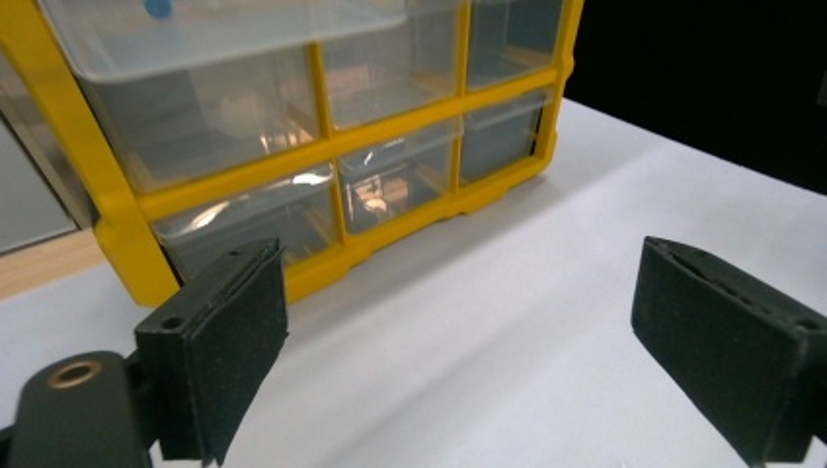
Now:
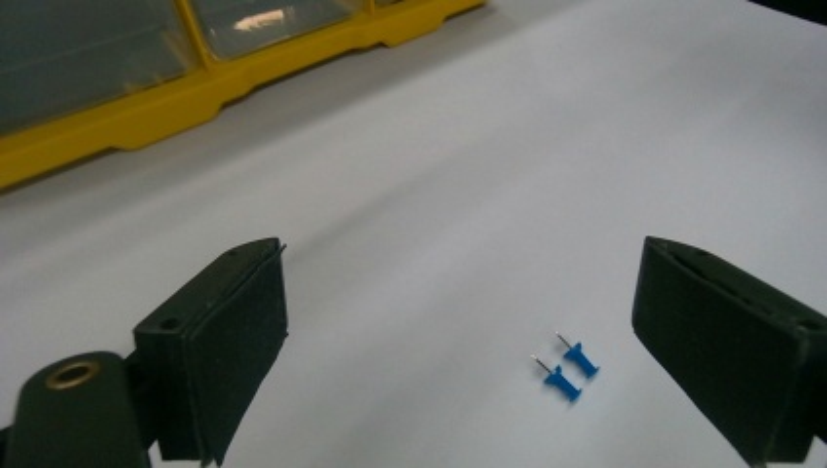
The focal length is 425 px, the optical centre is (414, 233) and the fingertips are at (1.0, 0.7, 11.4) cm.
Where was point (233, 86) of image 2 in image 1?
[359, 254]
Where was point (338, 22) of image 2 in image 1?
[432, 201]
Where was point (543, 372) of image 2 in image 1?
out of view
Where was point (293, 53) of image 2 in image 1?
[400, 226]
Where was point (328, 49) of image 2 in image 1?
[424, 221]
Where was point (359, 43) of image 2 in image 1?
[446, 214]
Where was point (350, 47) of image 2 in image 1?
[439, 217]
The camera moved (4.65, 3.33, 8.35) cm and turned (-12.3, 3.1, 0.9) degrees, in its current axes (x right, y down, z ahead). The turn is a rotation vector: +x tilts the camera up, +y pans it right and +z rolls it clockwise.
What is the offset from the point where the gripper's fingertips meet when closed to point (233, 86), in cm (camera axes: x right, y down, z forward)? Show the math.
Match in image 1: (359, 254)
Lens distortion: small
Without the rotation = (359, 254) rotated by (12.3, -3.1, -0.9) degrees = (334, 163)
Shift in x = 334 - 233 = 101 px
Pixels from centre = 334 - 414 = -80 px
Depth = (focal length · move right - pixels from centre · move ahead) / shift = (425 · 4.65 - (-80) · 8.35) / 101 = (1976.25 - (-668)) / 101 = 2644.25 / 101 = 26.2 cm
Right of the camera ≈ -11.3 cm
Down from the camera ≈ -9.2 cm
Offset = (right, down, depth) - fingertips = (-11.3, -9.2, 26.2) - (1.0, 0.7, 11.4) = (-12.3, -9.9, 14.8) cm
Between the fingers? no
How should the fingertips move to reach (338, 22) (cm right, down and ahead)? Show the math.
Match in image 1: (432, 201)
Lens distortion: small
Without the rotation = (432, 201) rotated by (12.3, -3.1, -0.9) degrees = (408, 106)
Shift in y = 106 - 22 = 84 px
Pixels from centre = 106 - 233 = -127 px
Depth = (focal length · move down - pixels from centre · move ahead) / shift = (425 · 3.33 - (-127) · 8.35) / 84 = (1415.25 - (-1060.45)) / 84 = 2475.7 / 84 = 29.5 cm
Right of the camera ≈ -5.3 cm
Down from the camera ≈ -14.8 cm
Offset = (right, down, depth) - fingertips = (-5.3, -14.8, 29.5) - (1.0, 0.7, 11.4) = (-6.3, -15.5, 18.1) cm
Between the fingers? no
